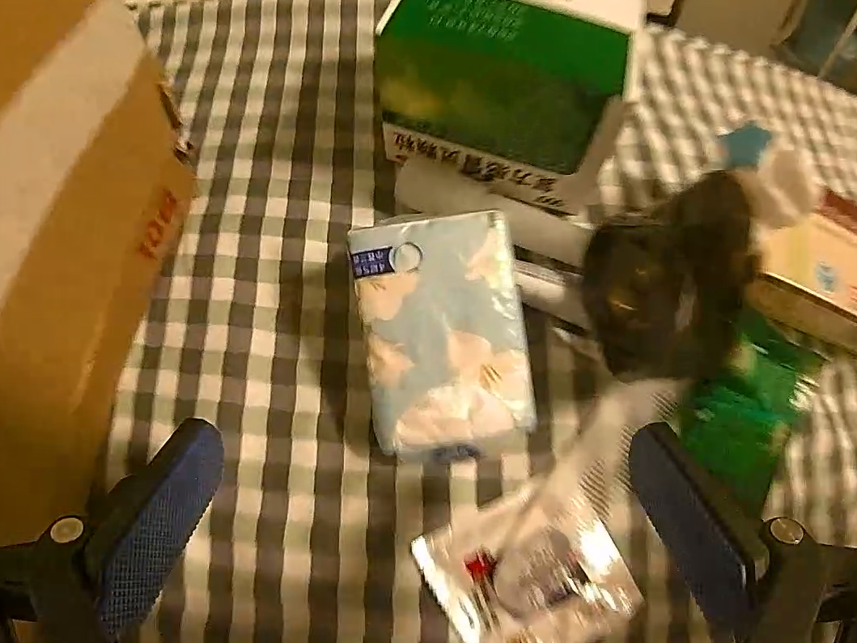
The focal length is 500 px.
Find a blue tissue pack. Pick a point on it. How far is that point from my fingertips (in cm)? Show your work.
Where the fingertips would meet: at (423, 412), depth ~ 13.1 cm
Blue tissue pack: at (437, 296), depth ~ 14.9 cm
Forward = object depth - fingertip depth = 14.9 - 13.1 = 1.8 cm
Right of the fingertips ~ 0.4 cm
Down from the fingertips ~ -3.1 cm
Total distance = sqrt(forward**2 + right**2 + down**2) = sqrt(1.8**2 + 0.4**2 + (-3.1)**2) = 3.6 cm
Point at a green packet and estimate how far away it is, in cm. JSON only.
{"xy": [738, 417], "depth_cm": 14.9}
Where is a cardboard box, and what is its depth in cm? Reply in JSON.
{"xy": [41, 168], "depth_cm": 9.5}
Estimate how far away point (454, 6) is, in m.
0.152
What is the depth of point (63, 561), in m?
0.053
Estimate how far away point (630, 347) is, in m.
0.159
